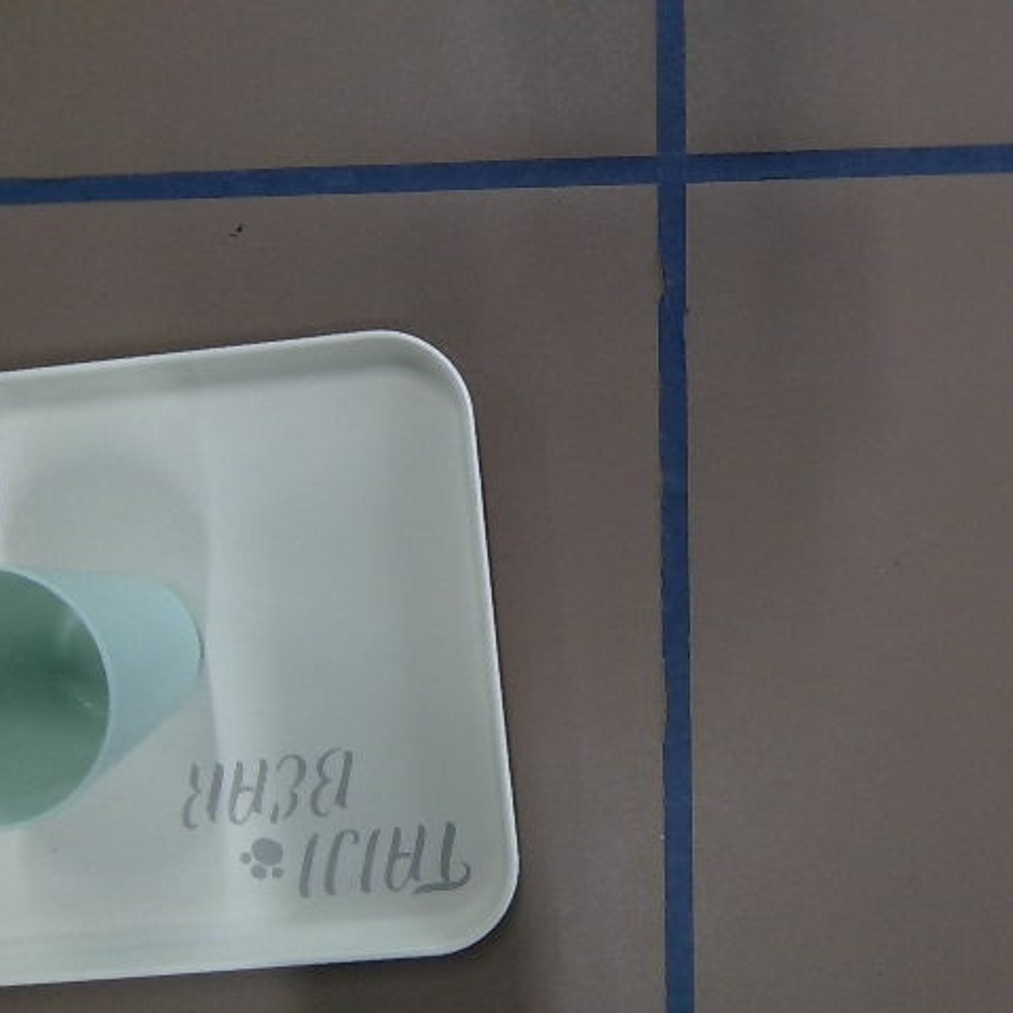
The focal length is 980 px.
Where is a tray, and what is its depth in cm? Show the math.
Position in the image: (357, 549)
Endpoints: (163, 357), (208, 970)
Span in the image = √((208 - 163)² + (970 - 357)²) = 615 px
Actual span ≈ 22.4 cm
Depth = focal length · actual span / span in the image = 980 · 22.4 / 615 = 35.7 cm
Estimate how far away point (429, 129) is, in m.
0.35
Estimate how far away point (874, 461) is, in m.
0.35
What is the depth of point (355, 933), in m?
0.35
